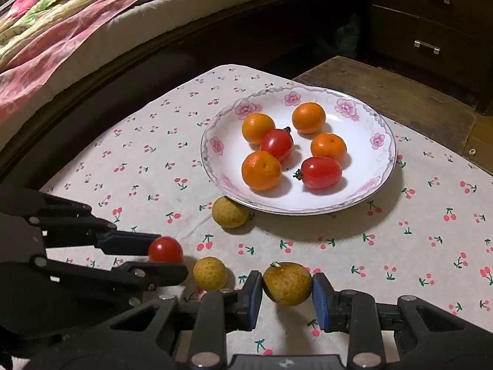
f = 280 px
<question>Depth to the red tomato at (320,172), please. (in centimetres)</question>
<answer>22.8</answer>
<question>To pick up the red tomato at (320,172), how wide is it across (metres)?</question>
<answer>0.033</answer>
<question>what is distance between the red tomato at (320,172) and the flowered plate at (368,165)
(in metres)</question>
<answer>0.055</answer>
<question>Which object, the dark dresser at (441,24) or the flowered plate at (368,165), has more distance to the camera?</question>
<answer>dark dresser</answer>
